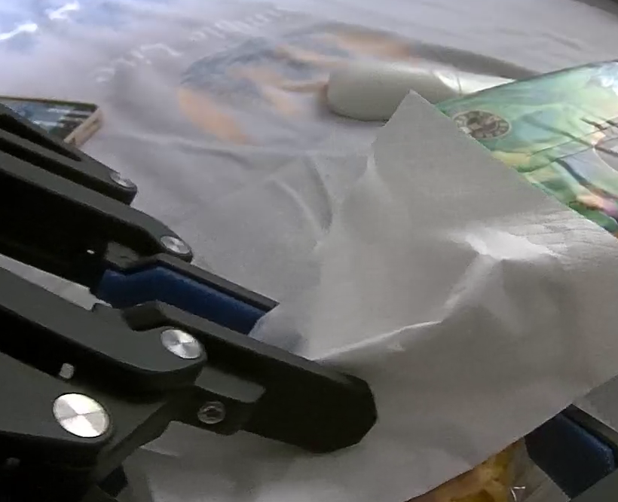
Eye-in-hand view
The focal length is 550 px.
What's the distance to the surface at x=451, y=196 from the camera position? Answer in centimeters. Round it. -> It's roughly 12 centimeters from the lens.
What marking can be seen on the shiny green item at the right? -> It has a round, dark emblem near its left end.
Estimate the camera's range to the tissue at x=463, y=304. Answer in centimeters. Round it. -> Roughly 11 centimeters.
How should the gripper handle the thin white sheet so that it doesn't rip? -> Grip lightly and move slowly.
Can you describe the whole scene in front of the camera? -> A black gripper with blue pads reaches in from the left and holds a crumpled, thin white sheet. Behind it is a pale printed fabric surface with a smooth white rounded object, a shiny green item at the right and the corner of a flat item at the left. Something yellow-orange shows at the bottom edge.
The surface at x=178, y=402 is how far from the camera? Answer in centimeters. Round it. -> I'd estimate 9 centimeters.
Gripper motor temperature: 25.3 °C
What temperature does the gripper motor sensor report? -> 25.3 °C
How far back from the lens is the surface at x=331, y=413? Answer in centimeters. Round it. -> It's about 11 centimeters away.
